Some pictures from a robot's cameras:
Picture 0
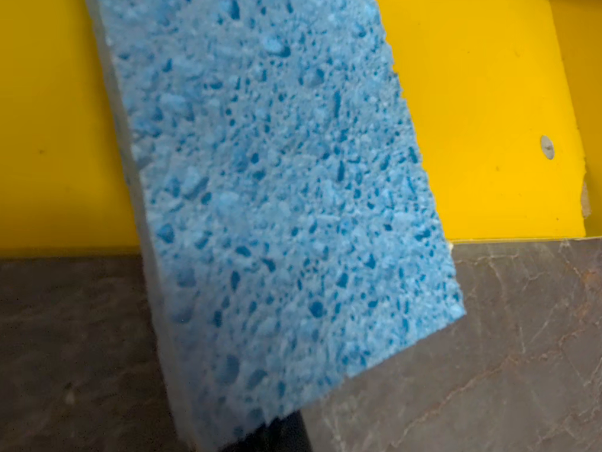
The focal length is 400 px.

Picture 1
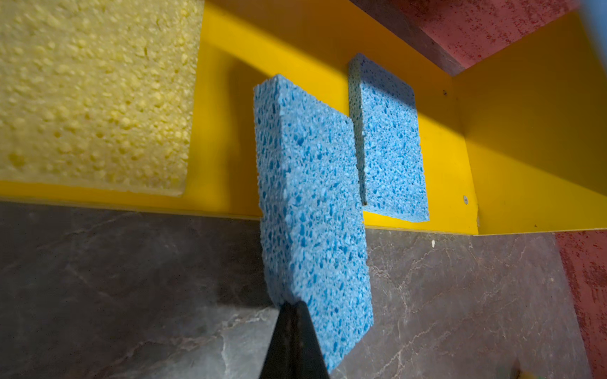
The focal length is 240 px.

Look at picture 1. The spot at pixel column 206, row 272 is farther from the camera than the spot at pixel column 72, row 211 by 2.6 cm.
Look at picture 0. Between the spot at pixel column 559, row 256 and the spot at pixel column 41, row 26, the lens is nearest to the spot at pixel column 41, row 26.
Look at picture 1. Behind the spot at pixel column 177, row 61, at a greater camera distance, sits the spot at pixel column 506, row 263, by 23.4 cm.
